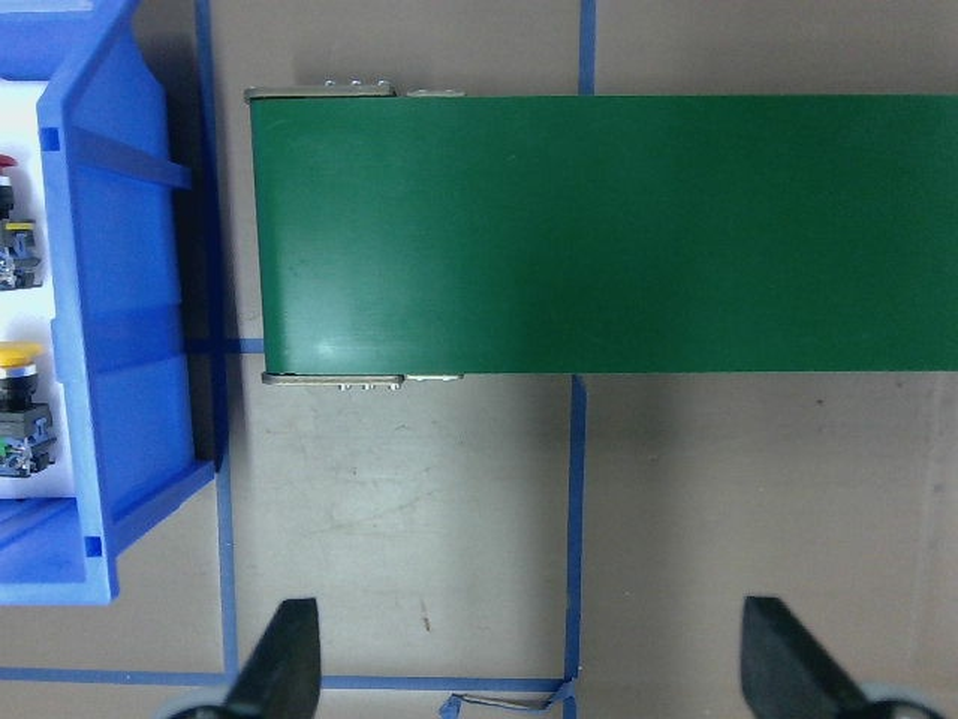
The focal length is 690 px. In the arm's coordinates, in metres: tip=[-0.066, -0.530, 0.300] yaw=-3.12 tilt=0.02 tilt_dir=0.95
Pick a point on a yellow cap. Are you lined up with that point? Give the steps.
Yellow cap: at (15, 352)
Where the gripper would land: (507, 390)
Error right in the picture ≈ -0.306 m
Error up in the picture ≈ 0.033 m
Picture right, in the arm's axes = (cos(yaw), sin(yaw)) = (cos(-3.12), sin(-3.12)) = (-1.000, -0.022)
Picture up, in the arm's axes = (-sin(yaw), cos(yaw)) = (0.022, -1.000)
Move = error right · picture right + error up · picture up = -0.306 · (-1.000, -0.022) + 0.033 · (0.022, -1.000) = (0.307, -0.026) m
New position = tip + move = (-0.066, -0.530) + (0.307, -0.026) = (0.241, -0.556) m
Length of the move = √(0.307² + (-0.026)²) = 0.308 m
Lined up (within 0.02 m)? 0.308 ≥ 0.02, so no
